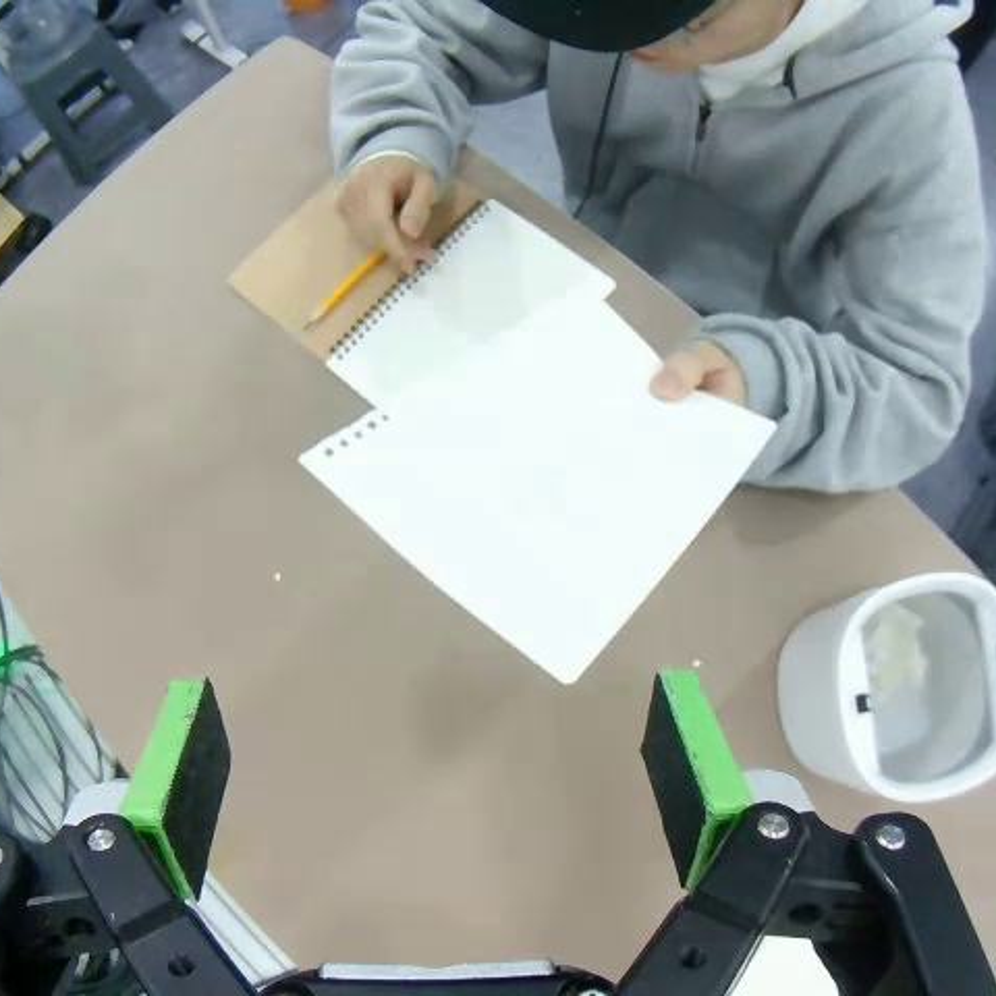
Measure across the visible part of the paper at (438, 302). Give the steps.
Real size ≈ 21.1 cm
Edge pixels: (335, 353), (558, 243)
Apparent size = √((558 − 335)² + (353 − 243)²) = 249 px
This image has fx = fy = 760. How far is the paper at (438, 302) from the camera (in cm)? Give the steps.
Distance = focal length × real size ÷ apparent size = 760 × 21.1 ÷ 249 = 64.4 cm
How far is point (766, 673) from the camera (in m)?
0.52
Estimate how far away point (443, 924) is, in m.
0.50
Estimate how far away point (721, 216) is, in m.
0.68
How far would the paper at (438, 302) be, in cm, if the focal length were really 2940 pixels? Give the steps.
Distance = focal length × real size ÷ apparent size = 2940 × 21.1 ÷ 249 = 249.1 cm
